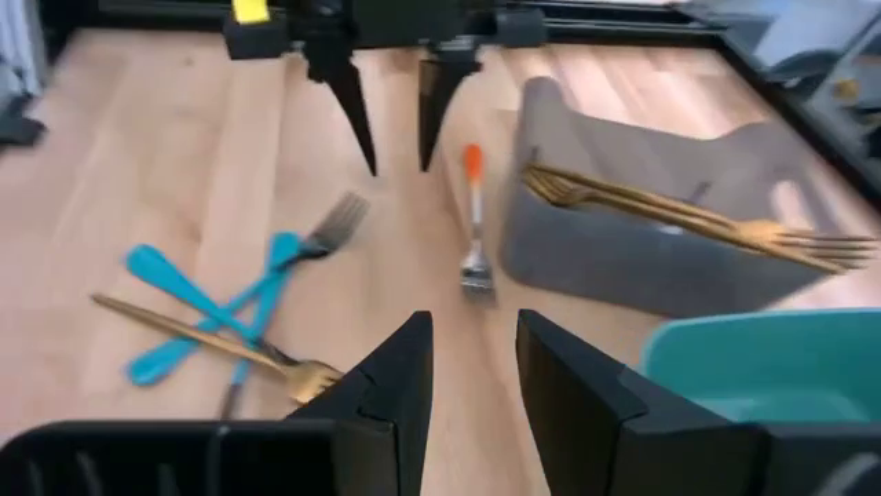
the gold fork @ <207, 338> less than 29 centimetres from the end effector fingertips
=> yes
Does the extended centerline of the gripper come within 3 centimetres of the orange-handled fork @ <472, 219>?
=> no
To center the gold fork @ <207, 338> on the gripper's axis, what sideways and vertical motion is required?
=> Left: 14.3 centimetres, down: 8.1 centimetres.
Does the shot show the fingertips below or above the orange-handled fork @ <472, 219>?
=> Below.
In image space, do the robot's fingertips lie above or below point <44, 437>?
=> Above.
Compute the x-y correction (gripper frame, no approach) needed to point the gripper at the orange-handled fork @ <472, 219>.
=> Right: 1.6 centimetres, down: 4.3 centimetres.
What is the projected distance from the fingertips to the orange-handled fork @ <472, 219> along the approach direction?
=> 23.2 centimetres.
